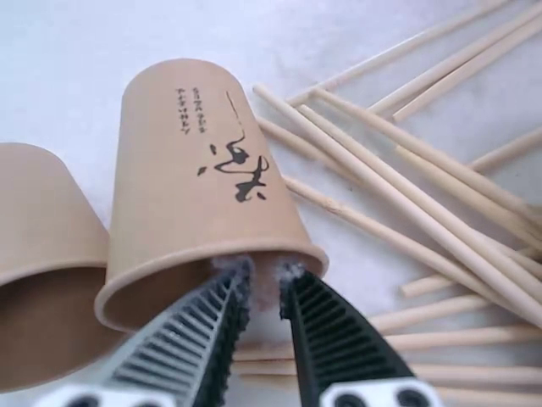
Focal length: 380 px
Tell which is farther away: the inner cup at pixel (204, 186) or the spot at pixel (119, 82).
Answer:
the spot at pixel (119, 82)
Tell which is farther away: the spot at pixel (372, 25) or the spot at pixel (155, 188).
Answer:
the spot at pixel (372, 25)
Tell which is farther away: the spot at pixel (339, 268) or the spot at pixel (143, 60).
Answer:
the spot at pixel (143, 60)
Quick check: how far is the spot at pixel (339, 268) from the inner cup at pixel (204, 186)?
Answer:
approx. 0.065 m
What is the distance between the camera and the spot at pixel (340, 186)?
Answer:
approx. 0.147 m
What depth would a depth sensor at the camera report for the spot at pixel (504, 54)?
Answer:
approx. 0.140 m
